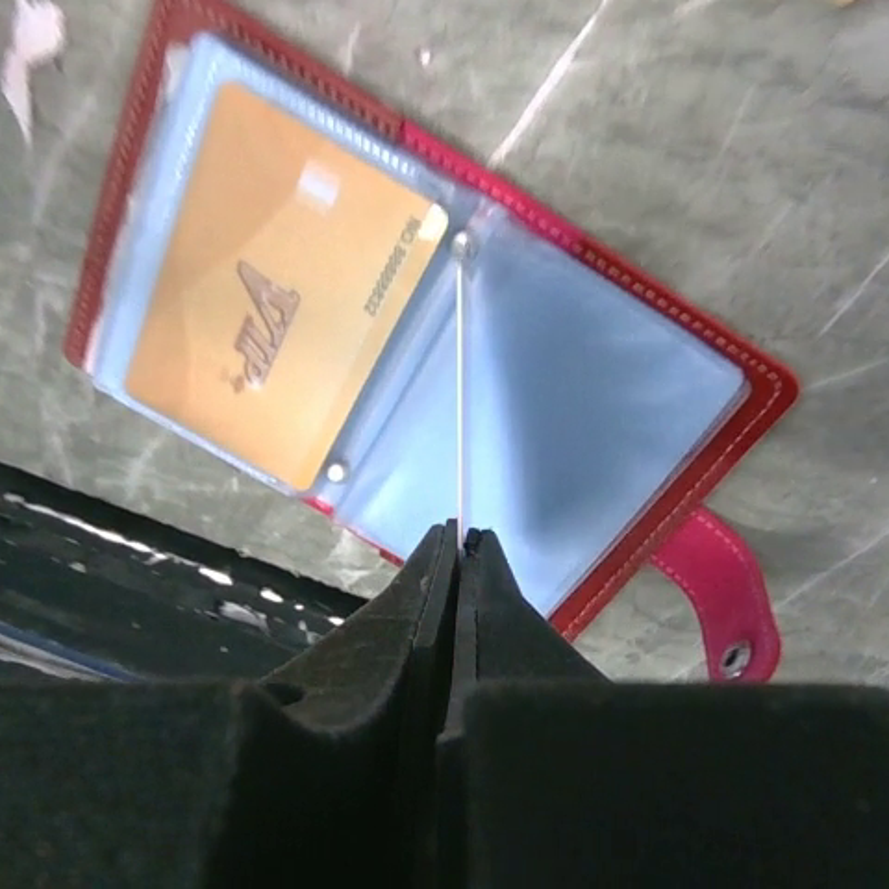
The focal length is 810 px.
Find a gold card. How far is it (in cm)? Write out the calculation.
Position in the image: (306, 236)
Endpoints: (173, 237), (383, 347)
Size in pixels = √((383 − 173)² + (347 − 237)²) = 237 px
Real size ≈ 5.3 cm
Distance from the camera = focal length × real size ÷ size in pixels = 810 × 5.3 ÷ 237 = 18.1 cm
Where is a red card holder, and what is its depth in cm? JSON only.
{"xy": [676, 538], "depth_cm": 20.2}
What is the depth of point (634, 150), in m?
0.163
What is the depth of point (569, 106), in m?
0.162
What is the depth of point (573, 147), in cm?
16.5
